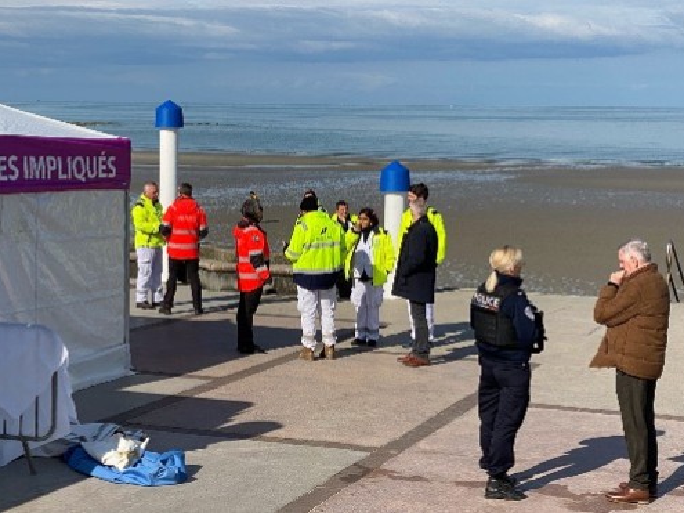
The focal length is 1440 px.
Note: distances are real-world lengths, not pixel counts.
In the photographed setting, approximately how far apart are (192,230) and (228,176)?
39706 millimetres

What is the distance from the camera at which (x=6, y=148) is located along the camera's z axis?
11547 millimetres

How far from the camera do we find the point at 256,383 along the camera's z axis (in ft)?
43.9

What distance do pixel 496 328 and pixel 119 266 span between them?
17.6 ft

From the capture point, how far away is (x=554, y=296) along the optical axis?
20.2m

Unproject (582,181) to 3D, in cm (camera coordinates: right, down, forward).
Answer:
(890, -276, 5380)

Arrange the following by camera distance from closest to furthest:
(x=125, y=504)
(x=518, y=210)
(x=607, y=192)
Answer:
(x=125, y=504) < (x=518, y=210) < (x=607, y=192)

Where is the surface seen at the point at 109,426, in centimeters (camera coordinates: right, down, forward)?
(-165, 121, 1023)

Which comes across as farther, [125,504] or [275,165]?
[275,165]

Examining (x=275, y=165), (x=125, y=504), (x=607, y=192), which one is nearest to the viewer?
(x=125, y=504)

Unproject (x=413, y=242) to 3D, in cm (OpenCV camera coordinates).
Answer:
(70, -13, 1414)

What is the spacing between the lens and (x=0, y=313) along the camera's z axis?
1186 centimetres

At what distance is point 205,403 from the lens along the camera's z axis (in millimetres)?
12422

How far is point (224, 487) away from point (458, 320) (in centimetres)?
890

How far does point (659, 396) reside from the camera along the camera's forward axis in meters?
13.2

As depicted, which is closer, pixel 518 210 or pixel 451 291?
pixel 451 291

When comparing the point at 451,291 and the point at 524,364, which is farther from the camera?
the point at 451,291

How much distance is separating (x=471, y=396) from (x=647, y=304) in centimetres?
408

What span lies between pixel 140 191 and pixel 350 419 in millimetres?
33747

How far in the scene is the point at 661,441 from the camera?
11341 mm

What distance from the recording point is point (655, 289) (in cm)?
907

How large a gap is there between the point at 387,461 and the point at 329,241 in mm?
4197

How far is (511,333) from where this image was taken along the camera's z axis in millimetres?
9194
